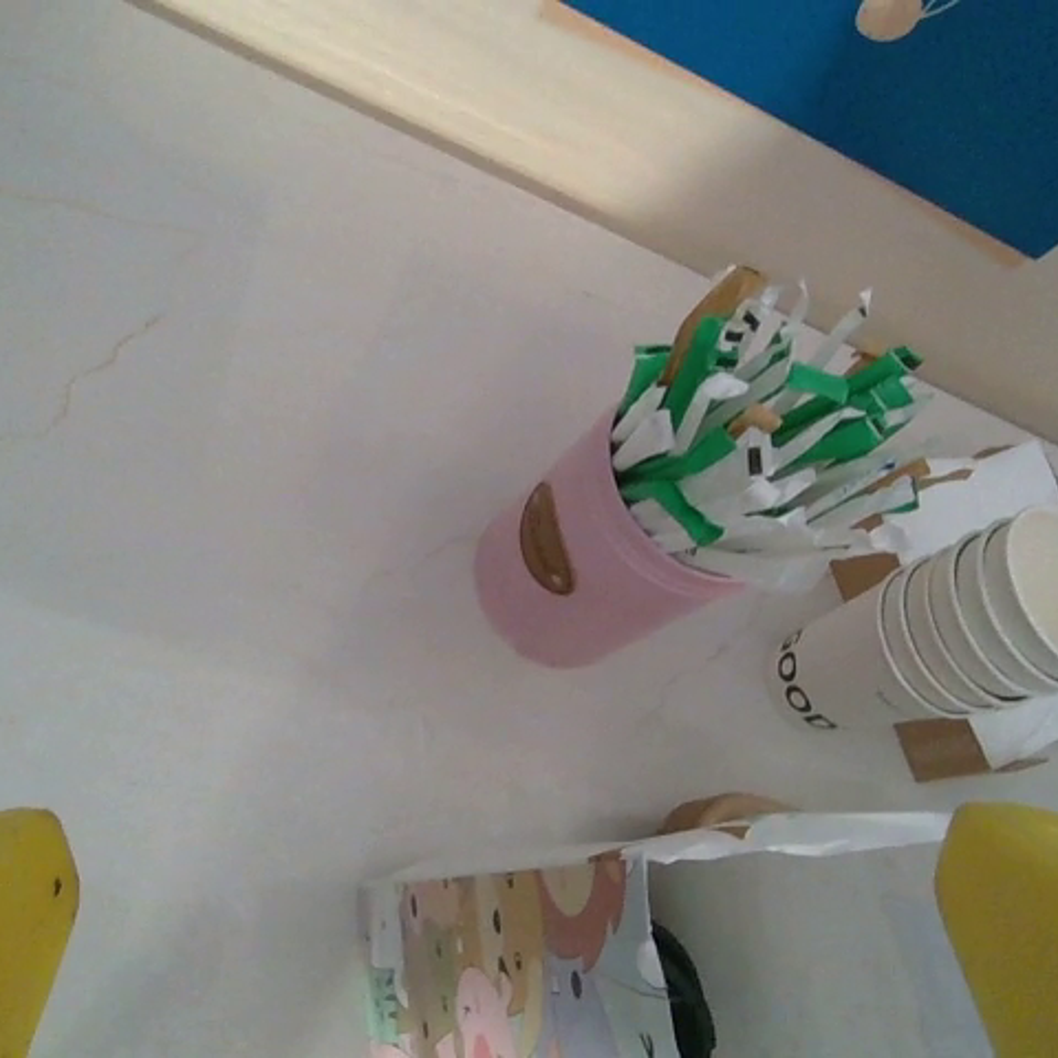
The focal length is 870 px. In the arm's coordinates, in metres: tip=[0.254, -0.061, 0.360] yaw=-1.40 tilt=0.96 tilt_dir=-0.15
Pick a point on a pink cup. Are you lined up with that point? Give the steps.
Pink cup: pixel (574, 583)
Where the gripper would land if lowered straight down: (183, 919)
Error right in the image ≈ 0.151 m
Error up in the image ≈ 0.146 m
Image right, in the arm's axes = (cos(yaw), sin(yaw)) = (cos(-1.40), sin(-1.40)) = (0.170, -0.985)
Image up, in the arm's axes = (-sin(yaw), cos(yaw)) = (0.985, 0.170)
Move = error right × image right + error up × image up = 0.151 × (0.170, -0.985) + 0.146 × (0.985, 0.170) = (0.169, -0.124) m
New position = tip + move = (0.254, -0.061) + (0.169, -0.124) = (0.423, -0.185) m
Length of the move = √(0.169² + (-0.124)²) = 0.210 m
Lined up (within 0.02 m)? 0.210 ≥ 0.02, so no
